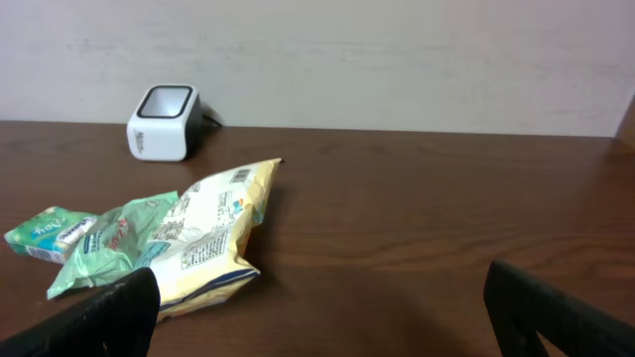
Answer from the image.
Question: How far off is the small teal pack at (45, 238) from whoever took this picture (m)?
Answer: The depth of the small teal pack at (45, 238) is 0.306 m.

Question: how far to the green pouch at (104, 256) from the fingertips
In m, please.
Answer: The gap between the jaw tips and the green pouch at (104, 256) is about 0.258 m.

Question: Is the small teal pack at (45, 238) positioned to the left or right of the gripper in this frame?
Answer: To bring the tool in line with the small teal pack at (45, 238), nudge it left.

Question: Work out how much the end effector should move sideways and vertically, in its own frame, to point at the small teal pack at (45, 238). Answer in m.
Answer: The sideways and vertical offset from the gripper's axis to the small teal pack at (45, 238) is 0.260 m to the left and 0.110 m down.

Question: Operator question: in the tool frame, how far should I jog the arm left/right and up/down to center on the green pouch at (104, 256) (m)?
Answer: The sideways and vertical offset from the gripper's axis to the green pouch at (104, 256) is 0.182 m to the left and 0.106 m down.

